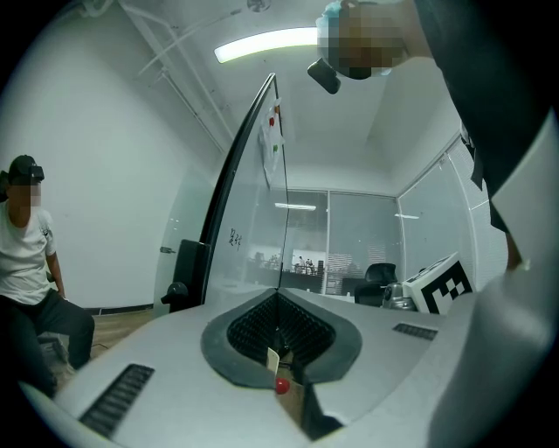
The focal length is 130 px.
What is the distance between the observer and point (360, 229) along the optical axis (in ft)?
6.10

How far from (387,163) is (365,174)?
0.62m

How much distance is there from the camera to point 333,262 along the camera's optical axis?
6.035 feet

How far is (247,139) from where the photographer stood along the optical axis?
0.22 meters

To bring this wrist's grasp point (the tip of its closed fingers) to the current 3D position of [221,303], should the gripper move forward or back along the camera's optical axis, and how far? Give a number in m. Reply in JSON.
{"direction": "back", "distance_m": 0.030}

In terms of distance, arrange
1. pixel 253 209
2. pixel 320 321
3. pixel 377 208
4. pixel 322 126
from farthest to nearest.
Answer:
pixel 322 126, pixel 377 208, pixel 253 209, pixel 320 321

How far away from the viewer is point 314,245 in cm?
195.7

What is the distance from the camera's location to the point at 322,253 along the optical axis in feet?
6.25

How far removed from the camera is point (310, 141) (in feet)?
8.01

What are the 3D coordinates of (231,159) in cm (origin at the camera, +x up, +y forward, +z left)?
(10.1, 18.4, 7.0)

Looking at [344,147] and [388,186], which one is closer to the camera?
[388,186]

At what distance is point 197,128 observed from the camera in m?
1.88

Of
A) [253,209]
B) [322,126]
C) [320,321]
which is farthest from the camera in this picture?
[322,126]

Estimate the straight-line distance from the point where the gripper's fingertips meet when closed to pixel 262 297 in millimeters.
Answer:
28

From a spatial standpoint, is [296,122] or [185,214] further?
[296,122]

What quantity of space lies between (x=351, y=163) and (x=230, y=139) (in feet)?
8.38

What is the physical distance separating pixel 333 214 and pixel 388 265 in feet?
3.61

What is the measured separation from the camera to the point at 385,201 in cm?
184.8

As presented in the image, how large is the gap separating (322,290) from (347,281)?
0.39 m

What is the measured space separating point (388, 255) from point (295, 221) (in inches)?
62.07

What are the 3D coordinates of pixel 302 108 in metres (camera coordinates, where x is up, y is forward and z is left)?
(2.194, 1.955, -0.466)

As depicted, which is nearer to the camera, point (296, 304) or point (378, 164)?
point (296, 304)

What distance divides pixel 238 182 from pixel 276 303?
0.611ft

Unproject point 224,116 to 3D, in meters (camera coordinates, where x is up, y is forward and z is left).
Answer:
(2.175, 2.084, 1.069)

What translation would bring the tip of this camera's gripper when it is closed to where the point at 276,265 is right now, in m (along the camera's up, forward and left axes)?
(-0.233, 0.813, 0.017)

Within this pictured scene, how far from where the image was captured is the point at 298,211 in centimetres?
212.2

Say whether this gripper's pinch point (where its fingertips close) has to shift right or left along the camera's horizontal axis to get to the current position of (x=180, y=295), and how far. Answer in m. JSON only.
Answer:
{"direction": "left", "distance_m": 0.102}
